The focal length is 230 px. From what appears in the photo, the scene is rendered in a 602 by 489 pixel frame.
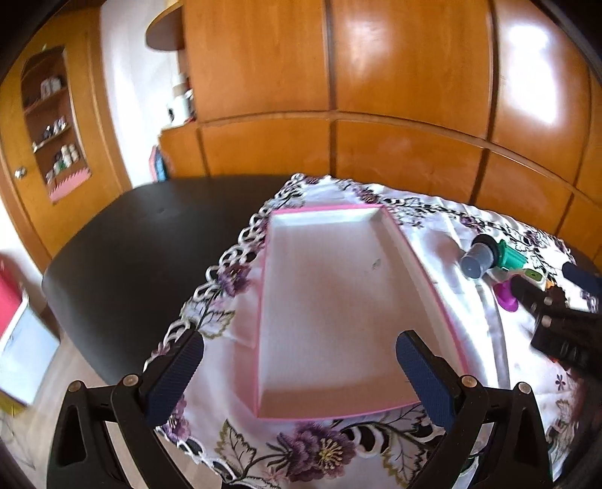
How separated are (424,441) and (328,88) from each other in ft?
2.003

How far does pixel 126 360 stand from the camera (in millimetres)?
213

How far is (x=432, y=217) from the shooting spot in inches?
15.23

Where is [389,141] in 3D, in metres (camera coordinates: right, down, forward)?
(0.210, -0.280, 0.452)

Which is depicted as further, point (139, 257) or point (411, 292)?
point (139, 257)

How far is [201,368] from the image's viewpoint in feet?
0.685

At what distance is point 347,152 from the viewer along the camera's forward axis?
0.504 m

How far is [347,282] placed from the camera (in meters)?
0.280

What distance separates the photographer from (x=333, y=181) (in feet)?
1.631

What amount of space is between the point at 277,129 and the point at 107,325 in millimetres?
551

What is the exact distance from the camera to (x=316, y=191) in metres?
0.465

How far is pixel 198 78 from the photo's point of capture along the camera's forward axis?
43.4 centimetres

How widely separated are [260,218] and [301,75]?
35.2cm

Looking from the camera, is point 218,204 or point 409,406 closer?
point 409,406

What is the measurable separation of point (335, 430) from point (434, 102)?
1.942 feet

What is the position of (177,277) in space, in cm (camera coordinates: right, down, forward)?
(-18.6, 2.1, 31.8)

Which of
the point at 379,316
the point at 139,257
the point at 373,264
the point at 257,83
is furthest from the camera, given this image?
the point at 257,83
